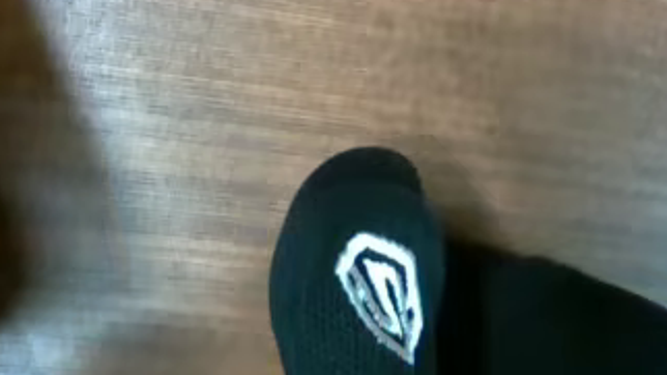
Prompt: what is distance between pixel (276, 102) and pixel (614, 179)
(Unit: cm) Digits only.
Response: 7.9

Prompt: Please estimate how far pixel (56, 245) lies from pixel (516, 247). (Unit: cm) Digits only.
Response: 10.4

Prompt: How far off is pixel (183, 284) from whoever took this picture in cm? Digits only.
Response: 15.3

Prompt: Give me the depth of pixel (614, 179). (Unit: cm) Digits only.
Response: 15.4

